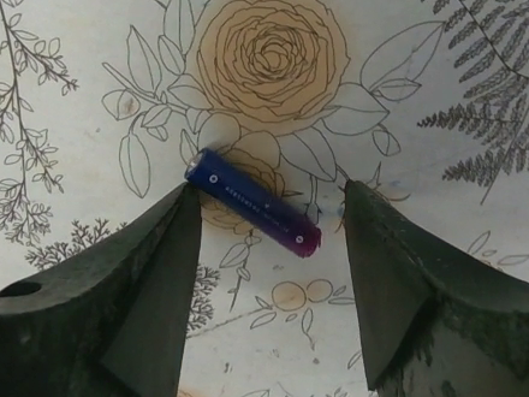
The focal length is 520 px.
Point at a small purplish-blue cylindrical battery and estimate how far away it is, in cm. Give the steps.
Position in the image: (255, 201)
Edge pixels: (196, 162), (319, 246)
Size in pixels = √((319 - 196)² + (246 - 162)²) = 149 px
Real size ≈ 4.4 cm
Distance from the camera = focal length × real size / size in pixels = 520 × 4.4 / 149 = 15.4 cm
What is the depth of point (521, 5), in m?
0.130
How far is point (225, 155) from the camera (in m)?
0.146
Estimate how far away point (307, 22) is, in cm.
13.0
